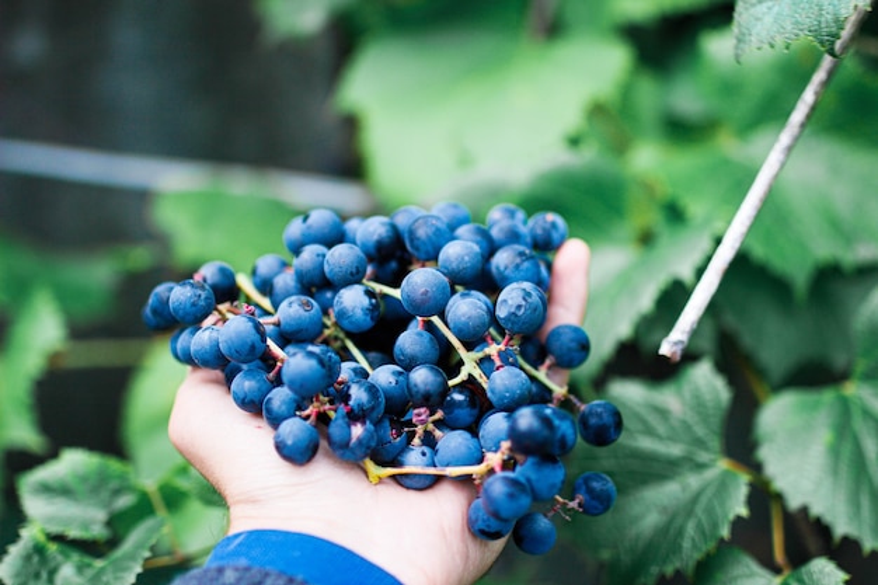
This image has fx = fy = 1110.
> What is the longest measurement of the bunch of grapes in inches? Just the number.
5.6
> Give the 3D distance separating the bunch of grapes at <408, 354> and the grape leaf at <471, 101>. Answer in inches. Just the number.
10.6
> I'd like the distance from the camera to the grape leaf at <471, 101>. Answer in inches. Just the number.
22.5
